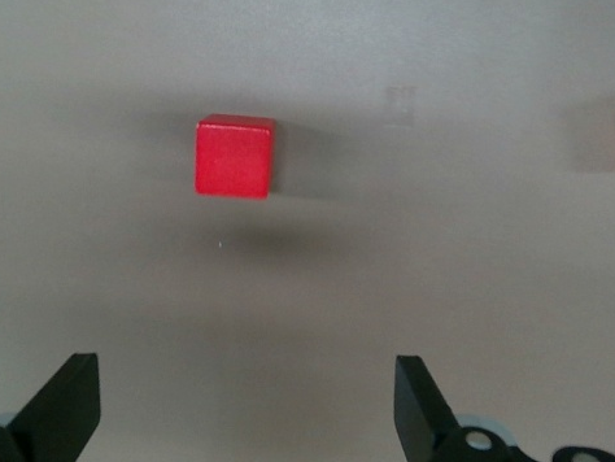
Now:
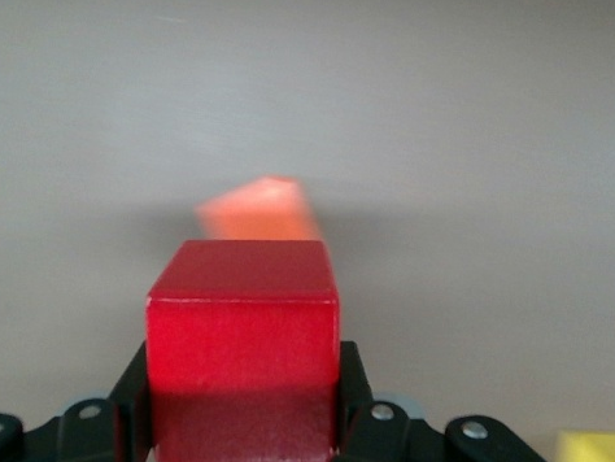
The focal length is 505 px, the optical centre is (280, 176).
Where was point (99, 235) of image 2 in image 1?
[521, 121]
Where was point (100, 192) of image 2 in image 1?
[532, 83]
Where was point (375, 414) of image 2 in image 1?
on the gripper
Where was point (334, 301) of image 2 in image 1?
moved
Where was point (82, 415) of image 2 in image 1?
on the gripper
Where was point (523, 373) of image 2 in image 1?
out of view
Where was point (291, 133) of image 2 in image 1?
out of view
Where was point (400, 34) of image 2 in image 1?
out of view
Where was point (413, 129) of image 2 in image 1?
out of view
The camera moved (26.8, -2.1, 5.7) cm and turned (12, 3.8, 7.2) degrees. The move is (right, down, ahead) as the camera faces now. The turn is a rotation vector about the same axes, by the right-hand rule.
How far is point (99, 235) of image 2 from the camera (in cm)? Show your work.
In image 1: (521, 121)
Lens distortion: small
Without the rotation = (521, 121) rotated by (-12, -3.8, -7.2) degrees = (478, 200)
Disparity in x = 478 - 99 = 379 px
Pixels from centre = 478 - 280 = 198 px
Depth = (focal length × move right - pixels from centre × move ahead) / disparity = (505 × 26.8 - 198 × 5.7) / 379 = (13534 - 1128.6) / 379 = 12405.4 / 379 = 32.7 cm
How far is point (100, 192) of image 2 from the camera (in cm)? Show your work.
In image 1: (532, 83)
Lens distortion: small
Without the rotation = (532, 83) rotated by (-12, -3.8, -7.2) degrees = (480, 164)
Disparity in x = 480 - 100 = 380 px
Pixels from centre = 480 - 280 = 200 px
Depth = (focal length × move right - pixels from centre × move ahead) / disparity = (505 × 26.8 - 200 × 5.7) / 380 = (13534 - 1140) / 380 = 12394 / 380 = 32.6 cm
